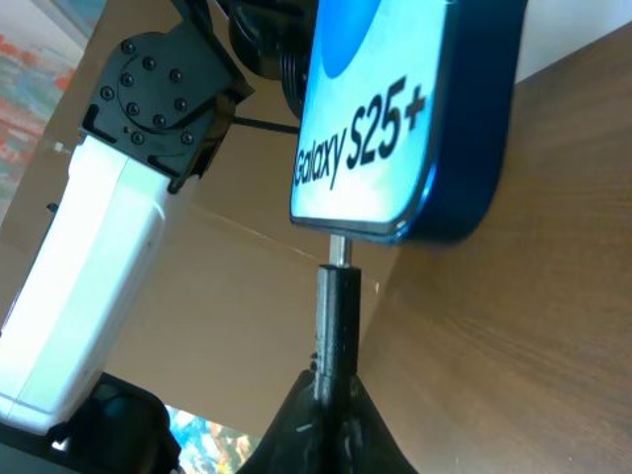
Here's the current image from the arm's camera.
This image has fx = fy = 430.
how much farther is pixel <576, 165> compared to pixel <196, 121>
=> about 24.6 cm
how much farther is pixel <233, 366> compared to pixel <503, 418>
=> about 45.7 cm
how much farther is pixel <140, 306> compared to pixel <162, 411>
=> about 51.7 cm
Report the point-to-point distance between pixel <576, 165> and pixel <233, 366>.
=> about 70.8 cm
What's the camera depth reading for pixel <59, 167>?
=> about 83.4 cm
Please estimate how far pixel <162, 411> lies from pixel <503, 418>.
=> about 32.5 cm
